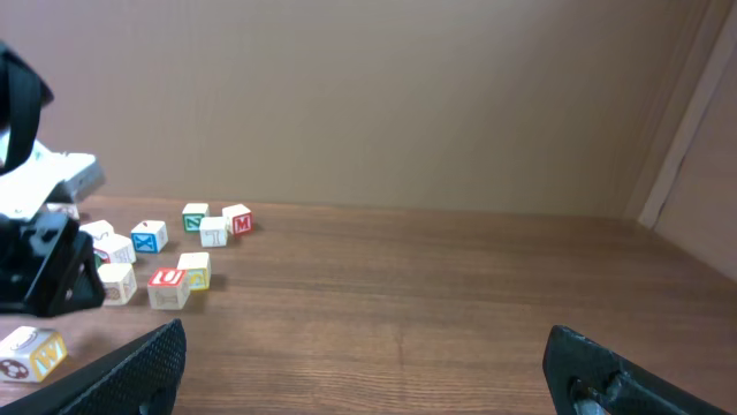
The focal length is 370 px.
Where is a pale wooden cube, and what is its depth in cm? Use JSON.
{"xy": [35, 347], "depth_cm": 28.6}
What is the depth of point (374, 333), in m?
0.37
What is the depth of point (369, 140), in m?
0.60
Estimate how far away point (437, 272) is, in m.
0.48
